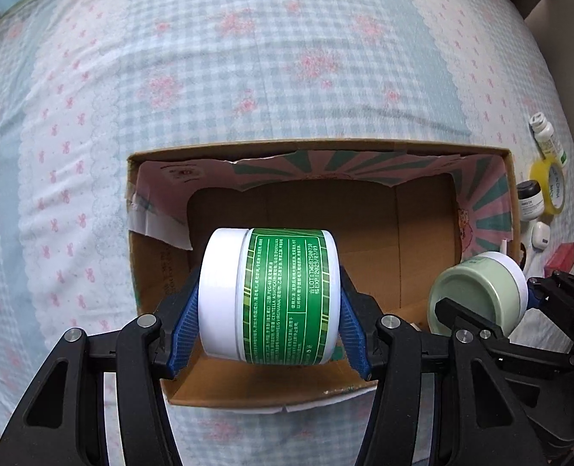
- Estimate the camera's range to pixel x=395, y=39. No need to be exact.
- 25 centimetres.
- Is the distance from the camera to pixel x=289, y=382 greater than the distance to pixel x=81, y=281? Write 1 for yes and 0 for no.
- 0
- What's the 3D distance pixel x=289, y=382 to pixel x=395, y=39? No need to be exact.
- 39 centimetres.
